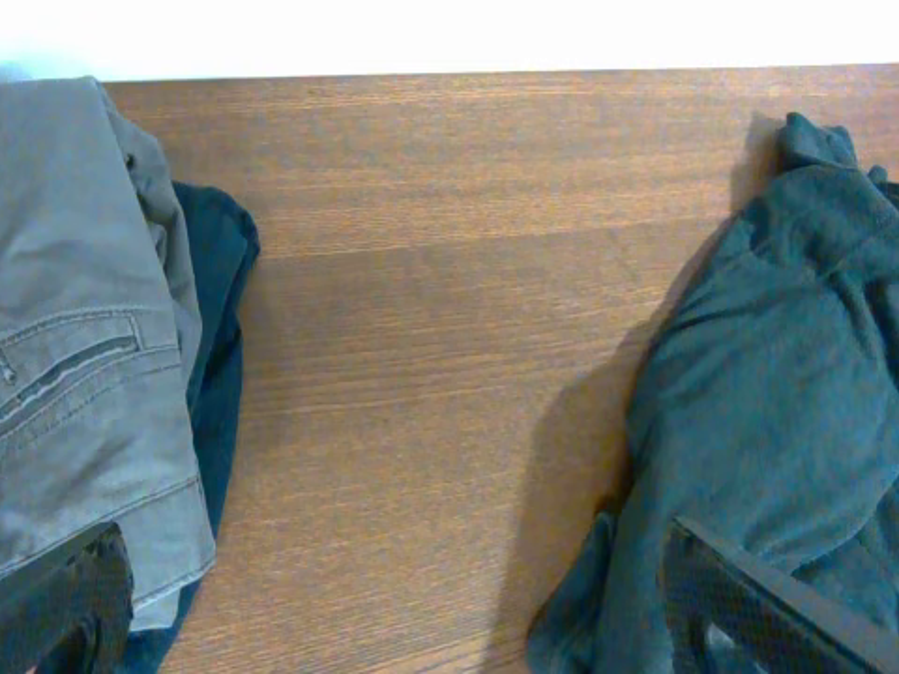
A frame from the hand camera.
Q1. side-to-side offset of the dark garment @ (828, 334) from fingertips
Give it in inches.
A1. Right by 11.6 inches

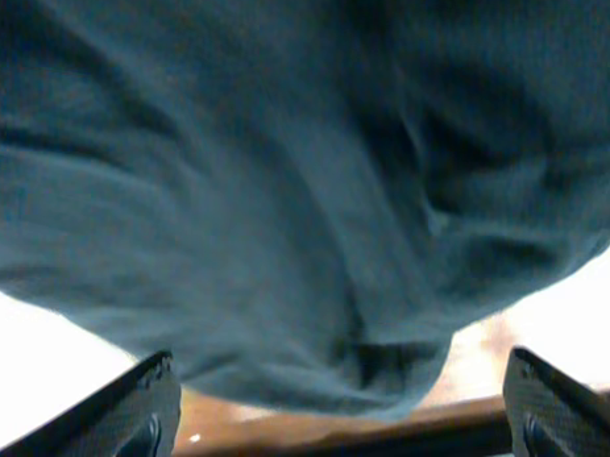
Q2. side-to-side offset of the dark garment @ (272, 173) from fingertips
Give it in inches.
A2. Left by 0.8 inches

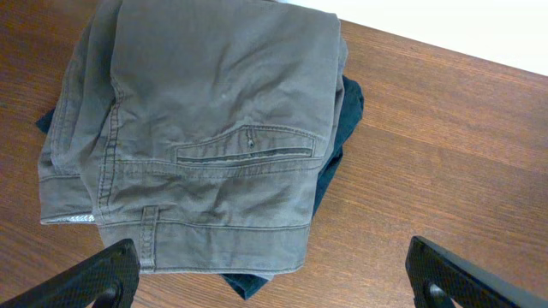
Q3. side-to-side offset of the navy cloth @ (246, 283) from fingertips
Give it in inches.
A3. Left by 1.1 inches

